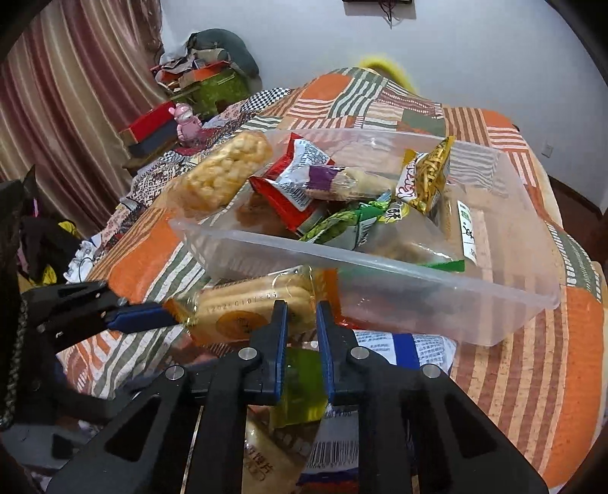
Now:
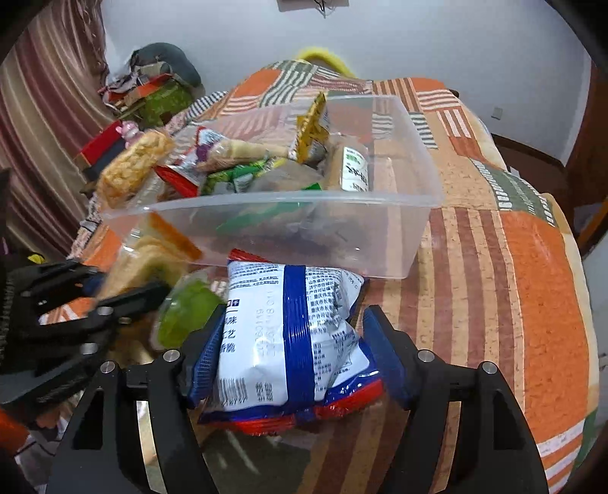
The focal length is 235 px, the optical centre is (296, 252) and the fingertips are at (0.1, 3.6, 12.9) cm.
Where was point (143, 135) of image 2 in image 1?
[237, 135]
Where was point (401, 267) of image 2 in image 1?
[491, 335]
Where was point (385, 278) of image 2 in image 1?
[477, 344]
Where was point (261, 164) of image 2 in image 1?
[383, 206]
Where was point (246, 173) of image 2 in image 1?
[372, 215]
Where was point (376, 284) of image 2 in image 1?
[468, 349]
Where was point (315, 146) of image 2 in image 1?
[436, 196]
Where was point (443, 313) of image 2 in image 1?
[513, 380]
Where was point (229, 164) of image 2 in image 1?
[350, 199]
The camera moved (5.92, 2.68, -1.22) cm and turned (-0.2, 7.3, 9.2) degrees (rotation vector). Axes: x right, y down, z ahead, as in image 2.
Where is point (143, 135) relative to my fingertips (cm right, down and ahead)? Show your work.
Same point in image 1: (237, 135)
Lens distortion: too large to triangulate
Depth ≈ 15.3 cm
Right of the camera ≈ -13.2 cm
Down from the camera ≈ -10.1 cm
From the fingertips = (right, down, depth) - fingertips = (-13.2, -10.1, 15.3) - (0.1, 3.6, 12.9) = (-13.3, -13.7, 2.4) cm
Would the fingertips close on that exact spot? no
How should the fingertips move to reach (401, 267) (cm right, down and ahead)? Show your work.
Same point in image 1: (491, 335)
Lens distortion: too large to triangulate
Depth ≈ 13.1 cm
Right of the camera ≈ 6.3 cm
Down from the camera ≈ 0.9 cm
From the fingertips = (right, down, depth) - fingertips = (6.3, 0.9, 13.1) - (0.1, 3.6, 12.9) = (6.2, -2.7, 0.2) cm
Would the fingertips close on that exact spot? no
